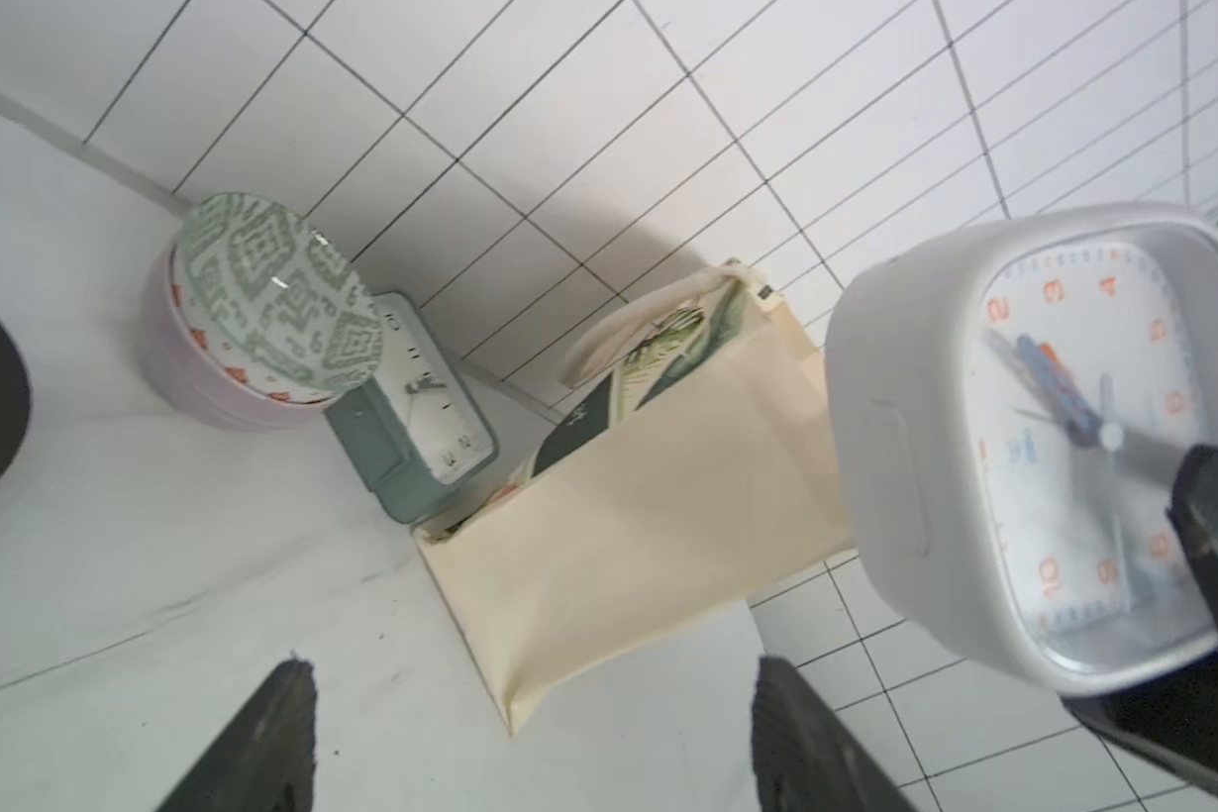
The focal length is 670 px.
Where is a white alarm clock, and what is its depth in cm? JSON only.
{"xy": [1044, 350], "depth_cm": 15.7}
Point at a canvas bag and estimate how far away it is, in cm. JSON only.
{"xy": [674, 498], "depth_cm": 38.7}
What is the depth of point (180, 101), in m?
0.423
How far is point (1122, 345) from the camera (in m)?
0.159
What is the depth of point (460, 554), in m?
0.434
